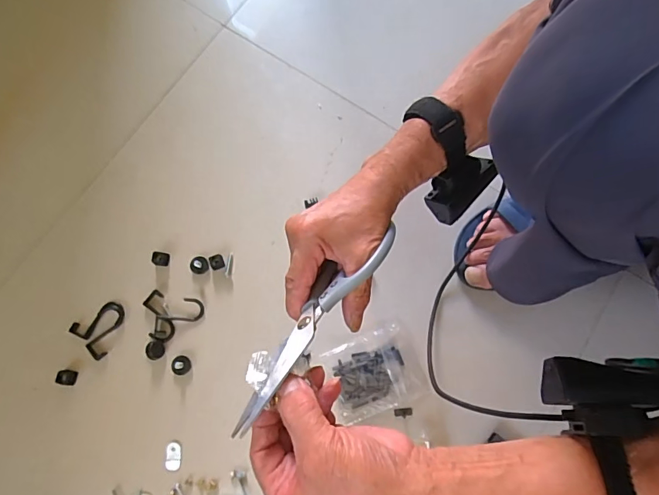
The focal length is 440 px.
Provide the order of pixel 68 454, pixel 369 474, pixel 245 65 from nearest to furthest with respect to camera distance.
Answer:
pixel 369 474 < pixel 68 454 < pixel 245 65

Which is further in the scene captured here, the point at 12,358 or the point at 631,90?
the point at 12,358

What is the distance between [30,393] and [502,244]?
508 millimetres

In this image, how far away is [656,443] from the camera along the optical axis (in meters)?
0.25

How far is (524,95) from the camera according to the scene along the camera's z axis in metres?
0.18

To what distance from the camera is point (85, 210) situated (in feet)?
1.70

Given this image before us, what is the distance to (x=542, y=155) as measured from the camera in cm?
17.2

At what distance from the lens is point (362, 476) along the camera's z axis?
26.2 cm

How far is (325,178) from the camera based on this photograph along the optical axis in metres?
0.55

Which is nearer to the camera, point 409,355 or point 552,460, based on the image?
point 552,460

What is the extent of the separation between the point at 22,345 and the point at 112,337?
93 millimetres

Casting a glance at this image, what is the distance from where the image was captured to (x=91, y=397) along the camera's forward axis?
49.1 cm

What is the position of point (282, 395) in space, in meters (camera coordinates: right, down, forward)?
(-0.032, 0.100, 0.297)

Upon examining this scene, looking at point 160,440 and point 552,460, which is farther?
point 160,440

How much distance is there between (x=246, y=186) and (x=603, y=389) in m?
0.42

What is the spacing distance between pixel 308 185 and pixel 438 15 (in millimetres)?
362

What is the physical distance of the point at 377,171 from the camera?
14.32 inches

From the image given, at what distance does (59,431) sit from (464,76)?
54.1cm

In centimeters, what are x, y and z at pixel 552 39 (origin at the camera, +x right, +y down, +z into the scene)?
(8.7, -8.1, 16.9)

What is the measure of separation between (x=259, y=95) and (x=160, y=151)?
0.473ft

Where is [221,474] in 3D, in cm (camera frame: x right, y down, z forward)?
(-11.5, 24.2, 47.2)

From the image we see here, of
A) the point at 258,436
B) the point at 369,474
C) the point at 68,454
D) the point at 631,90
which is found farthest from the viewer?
the point at 68,454

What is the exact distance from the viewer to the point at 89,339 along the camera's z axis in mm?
499
